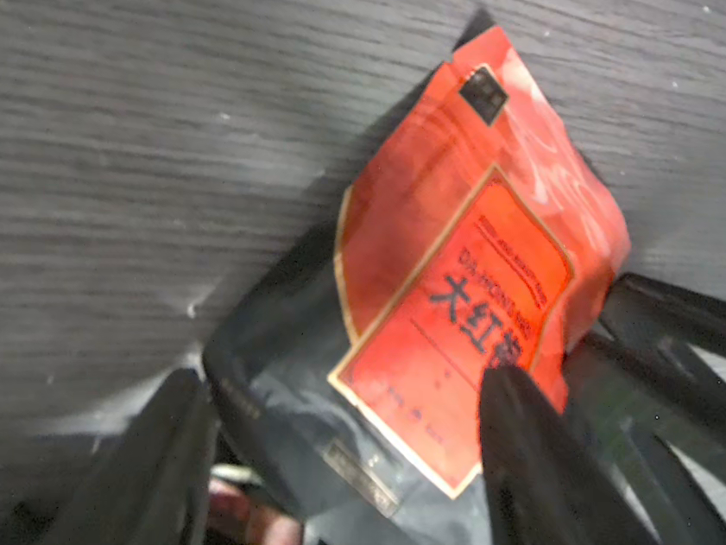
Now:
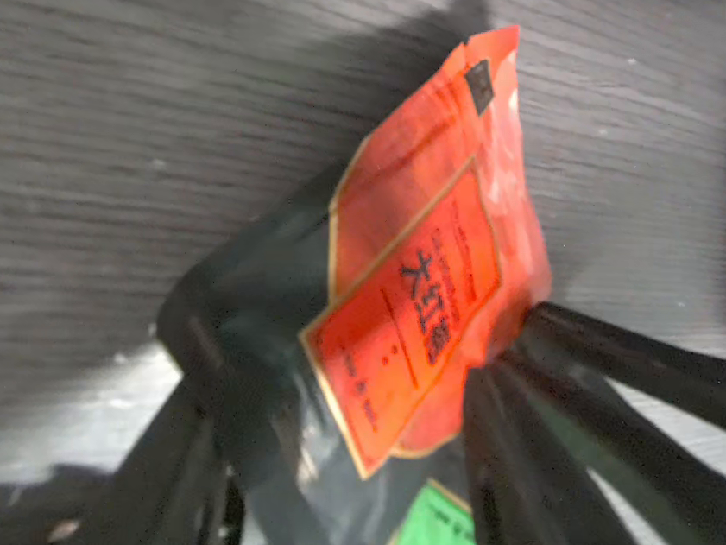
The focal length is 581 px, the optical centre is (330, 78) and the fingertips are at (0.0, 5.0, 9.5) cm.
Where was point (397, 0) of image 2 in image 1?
out of view
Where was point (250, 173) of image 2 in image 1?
[315, 127]
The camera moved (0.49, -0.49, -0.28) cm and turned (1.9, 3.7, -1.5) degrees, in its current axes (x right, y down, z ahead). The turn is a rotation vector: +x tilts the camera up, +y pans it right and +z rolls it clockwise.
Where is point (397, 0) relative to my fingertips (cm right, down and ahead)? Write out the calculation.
In image 1: out of view, so can't triangulate
Estimated depth ≈ 11.7 cm
Right of the camera = (x - centre x) · depth / focal length = (397 - 330) · 11.7 / 581 = 1.3 cm
Down from the camera = (y - centre y) · depth / focal length = (0 - 78) · 11.7 / 581 = -1.6 cm
From the fingertips = (right, down, depth) - fingertips = (1.3, -1.6, 11.7) - (0.0, 5.0, 9.5) = (1.3, -6.6, 2.2) cm
Between the fingers? no
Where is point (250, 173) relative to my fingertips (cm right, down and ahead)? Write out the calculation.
In image 1: (315, 127)
Lens distortion: small, but non-square pixels can throw off triangulation
Estimated depth ≈ 10.8 cm
Right of the camera = (x - centre x) · depth / focal length = (250 - 330) · 10.8 / 581 = -1.5 cm
Down from the camera = (y - centre y) · depth / focal length = (173 - 78) · 10.8 / 581 = 1.8 cm
From the fingertips = (right, down, depth) - fingertips = (-1.5, 1.8, 10.8) - (0.0, 5.0, 9.5) = (-1.5, -3.2, 1.3) cm
Between the fingers? no
